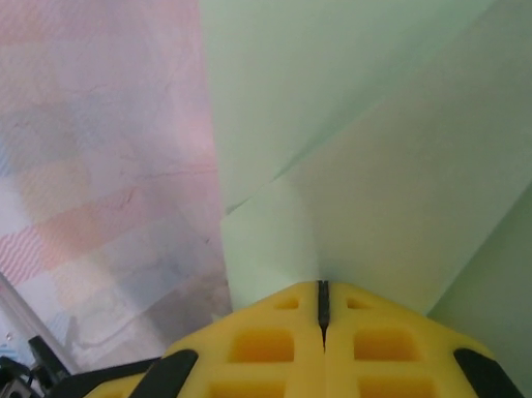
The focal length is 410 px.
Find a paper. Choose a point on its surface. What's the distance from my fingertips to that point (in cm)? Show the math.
Where the fingertips would meet: pixel (324, 305), depth ~ 9.3 cm
Paper: pixel (402, 194), depth ~ 7.4 cm
Forward = object depth - fingertip depth = 7.4 - 9.3 = -1.9 cm
Right of the fingertips ~ 1.4 cm
Down from the fingertips ~ -2.7 cm
Total distance = sqrt(forward**2 + right**2 + down**2) = sqrt((-1.9)**2 + 1.4**2 + (-2.7)**2) = 3.6 cm
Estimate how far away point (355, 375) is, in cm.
5.6
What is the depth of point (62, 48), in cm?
14.8
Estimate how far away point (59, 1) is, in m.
0.137
